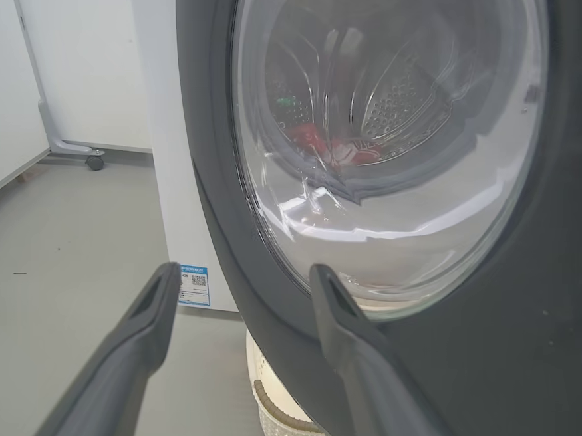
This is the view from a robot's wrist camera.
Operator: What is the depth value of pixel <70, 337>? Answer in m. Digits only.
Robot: 0.523
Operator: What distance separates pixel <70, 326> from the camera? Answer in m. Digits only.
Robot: 0.540
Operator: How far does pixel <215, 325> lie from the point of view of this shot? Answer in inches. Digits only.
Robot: 23.0
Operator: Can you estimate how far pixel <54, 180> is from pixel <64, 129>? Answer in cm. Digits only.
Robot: 17.3
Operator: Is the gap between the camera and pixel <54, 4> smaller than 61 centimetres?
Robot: no
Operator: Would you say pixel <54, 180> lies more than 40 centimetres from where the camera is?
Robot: yes
